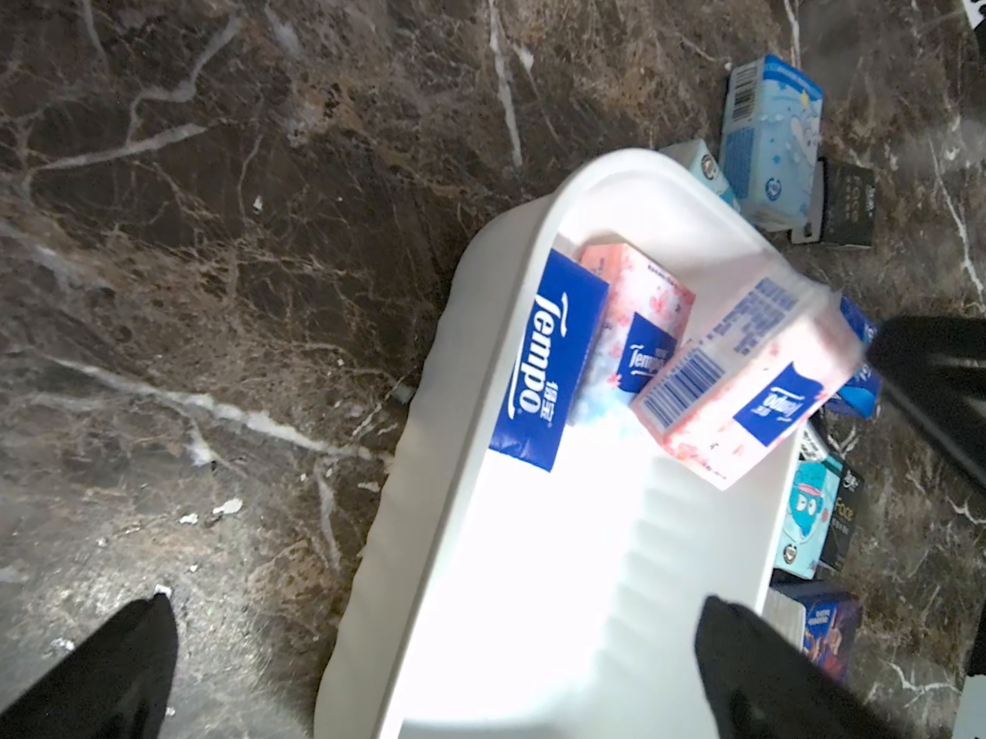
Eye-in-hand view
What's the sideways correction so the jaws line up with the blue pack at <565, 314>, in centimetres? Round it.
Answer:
Right: 4 centimetres
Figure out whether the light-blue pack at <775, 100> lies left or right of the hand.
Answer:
Right
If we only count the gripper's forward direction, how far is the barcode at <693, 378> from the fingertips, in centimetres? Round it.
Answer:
10 centimetres
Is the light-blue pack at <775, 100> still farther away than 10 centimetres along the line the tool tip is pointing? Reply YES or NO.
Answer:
YES
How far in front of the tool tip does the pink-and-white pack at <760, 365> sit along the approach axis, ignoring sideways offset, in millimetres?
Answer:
94 millimetres
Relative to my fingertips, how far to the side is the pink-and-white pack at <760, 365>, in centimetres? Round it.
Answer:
Right: 11 centimetres
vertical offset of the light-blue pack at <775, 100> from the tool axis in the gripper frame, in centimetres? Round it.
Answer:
Up: 7 centimetres
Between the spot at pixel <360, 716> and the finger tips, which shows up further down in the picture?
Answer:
The spot at pixel <360, 716>
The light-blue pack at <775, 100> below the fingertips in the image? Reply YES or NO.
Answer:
NO
